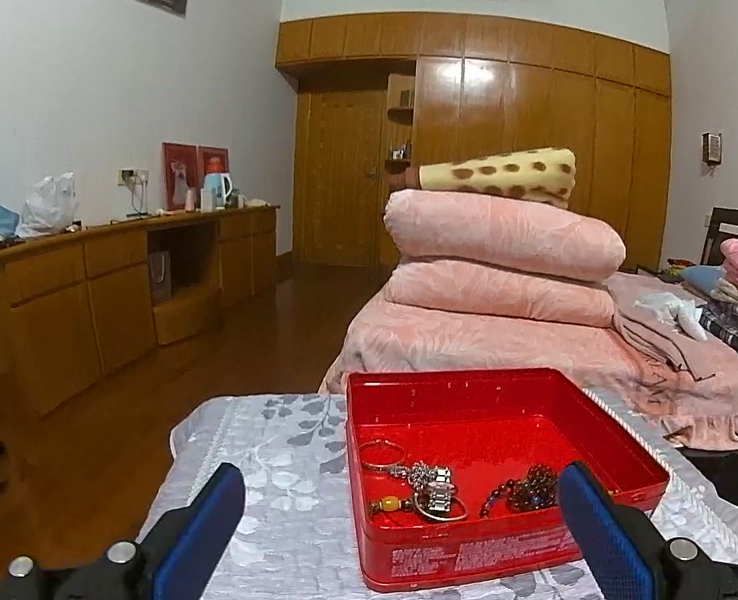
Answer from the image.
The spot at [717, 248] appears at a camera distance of six feet.
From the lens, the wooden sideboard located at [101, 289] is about five feet away.
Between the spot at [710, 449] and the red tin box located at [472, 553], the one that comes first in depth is the red tin box located at [472, 553].
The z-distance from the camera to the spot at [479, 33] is nine feet.
